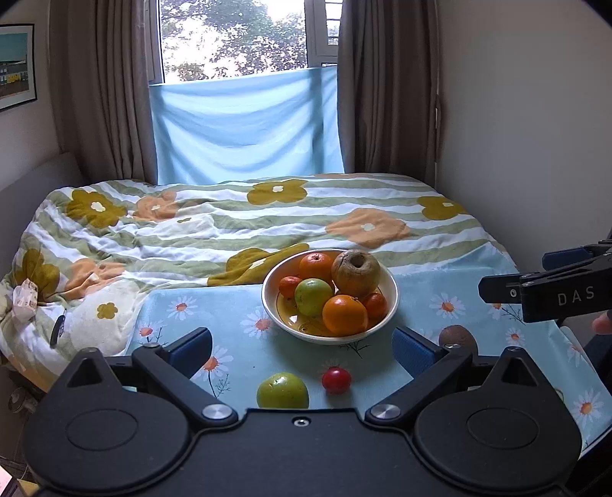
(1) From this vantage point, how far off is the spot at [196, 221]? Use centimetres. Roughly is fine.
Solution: 106 cm
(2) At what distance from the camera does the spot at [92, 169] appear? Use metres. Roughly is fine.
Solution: 1.29 m
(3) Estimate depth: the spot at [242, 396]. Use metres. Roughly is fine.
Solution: 0.31 m
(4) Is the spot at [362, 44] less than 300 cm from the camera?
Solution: yes
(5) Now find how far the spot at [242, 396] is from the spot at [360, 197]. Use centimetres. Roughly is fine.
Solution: 101 cm
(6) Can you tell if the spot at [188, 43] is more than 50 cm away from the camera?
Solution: yes
